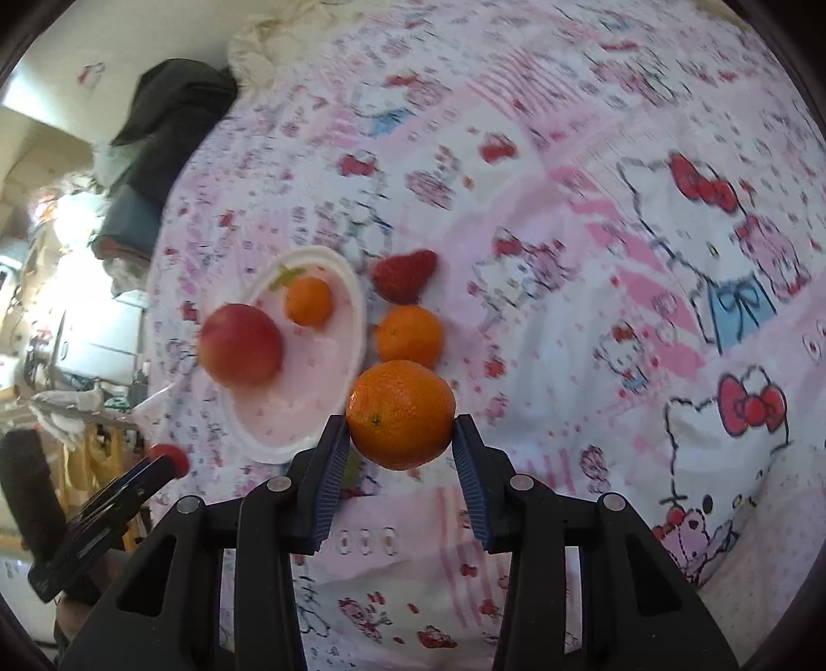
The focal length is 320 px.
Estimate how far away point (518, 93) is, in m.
0.19
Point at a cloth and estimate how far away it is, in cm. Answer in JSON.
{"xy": [609, 178], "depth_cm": 15.4}
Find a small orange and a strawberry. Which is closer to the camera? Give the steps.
Small orange: pixel (400, 409), depth ≈ 11.0 cm
Strawberry: pixel (400, 278), depth ≈ 20.9 cm
Comparison: 11.0 < 20.9
Answer: small orange
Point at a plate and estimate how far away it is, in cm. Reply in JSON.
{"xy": [276, 420], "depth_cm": 27.2}
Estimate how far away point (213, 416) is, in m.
0.31
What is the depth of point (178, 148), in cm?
65.3
